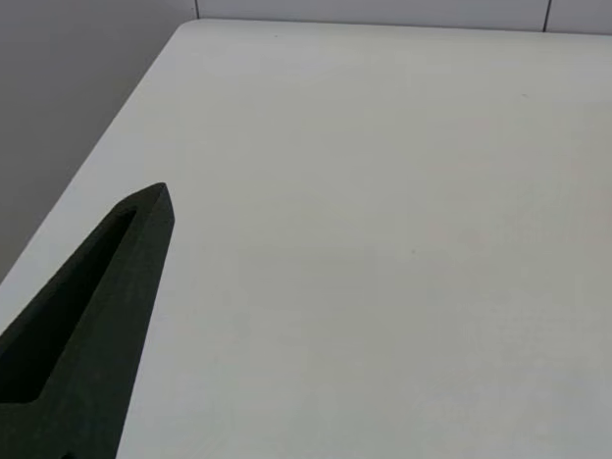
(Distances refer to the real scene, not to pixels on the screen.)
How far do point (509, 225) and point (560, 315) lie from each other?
86mm

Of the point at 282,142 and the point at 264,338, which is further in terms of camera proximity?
the point at 282,142

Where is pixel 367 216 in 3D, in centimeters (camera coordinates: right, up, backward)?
(4.4, 0.9, -44.9)

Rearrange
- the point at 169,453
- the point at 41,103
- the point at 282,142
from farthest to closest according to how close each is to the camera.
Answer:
the point at 41,103 > the point at 282,142 > the point at 169,453

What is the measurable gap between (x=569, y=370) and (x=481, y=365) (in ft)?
0.17

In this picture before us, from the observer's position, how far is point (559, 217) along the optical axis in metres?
0.44

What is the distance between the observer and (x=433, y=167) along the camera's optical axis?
1.615ft

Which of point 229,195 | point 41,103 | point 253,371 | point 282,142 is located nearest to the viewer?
point 253,371

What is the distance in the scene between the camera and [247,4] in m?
0.70

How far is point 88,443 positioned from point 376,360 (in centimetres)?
28.4

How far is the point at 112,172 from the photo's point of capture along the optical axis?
1.615 feet

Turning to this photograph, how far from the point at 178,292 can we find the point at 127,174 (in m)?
0.14

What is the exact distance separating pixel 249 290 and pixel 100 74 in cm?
50.0

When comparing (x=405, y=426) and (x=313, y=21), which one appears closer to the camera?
(x=405, y=426)

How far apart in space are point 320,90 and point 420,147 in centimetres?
12.4

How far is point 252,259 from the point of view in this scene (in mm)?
418

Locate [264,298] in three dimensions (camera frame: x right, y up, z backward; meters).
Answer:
(-0.024, -0.042, -0.392)

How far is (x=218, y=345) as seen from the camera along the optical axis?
36.6 cm

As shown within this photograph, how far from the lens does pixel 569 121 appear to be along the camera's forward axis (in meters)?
0.54

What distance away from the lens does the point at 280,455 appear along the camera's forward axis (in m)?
0.31

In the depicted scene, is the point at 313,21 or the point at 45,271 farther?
the point at 313,21

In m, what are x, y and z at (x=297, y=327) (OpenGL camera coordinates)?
(-0.004, -0.057, -0.374)

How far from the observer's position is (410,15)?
68.8 cm
